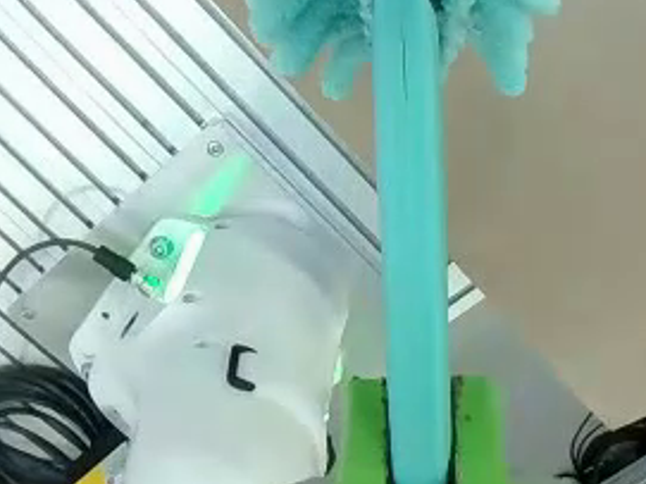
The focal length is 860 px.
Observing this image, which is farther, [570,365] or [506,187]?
[570,365]

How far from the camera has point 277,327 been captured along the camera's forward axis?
20.42 inches

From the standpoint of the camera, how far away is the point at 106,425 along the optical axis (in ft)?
2.268

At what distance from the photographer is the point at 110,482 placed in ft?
2.131

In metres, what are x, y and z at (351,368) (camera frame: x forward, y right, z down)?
(0.655, 0.021, 0.097)

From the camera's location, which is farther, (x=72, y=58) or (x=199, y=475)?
(x=72, y=58)

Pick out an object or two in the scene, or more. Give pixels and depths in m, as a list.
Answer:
- duster handle (408, 232): 0.118 m

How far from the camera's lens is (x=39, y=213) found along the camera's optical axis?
0.612m

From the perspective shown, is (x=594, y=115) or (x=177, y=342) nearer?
(x=594, y=115)

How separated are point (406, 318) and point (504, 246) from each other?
34.7 cm

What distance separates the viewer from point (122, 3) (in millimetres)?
535

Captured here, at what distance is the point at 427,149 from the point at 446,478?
0.048 meters

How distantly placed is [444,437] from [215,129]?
18.50 inches

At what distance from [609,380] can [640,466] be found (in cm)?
120.5

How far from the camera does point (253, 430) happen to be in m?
0.442

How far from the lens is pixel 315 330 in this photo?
0.558 metres

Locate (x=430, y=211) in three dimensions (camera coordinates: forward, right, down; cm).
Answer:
(11.8, 1.5, -0.4)

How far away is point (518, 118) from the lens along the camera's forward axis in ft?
1.376
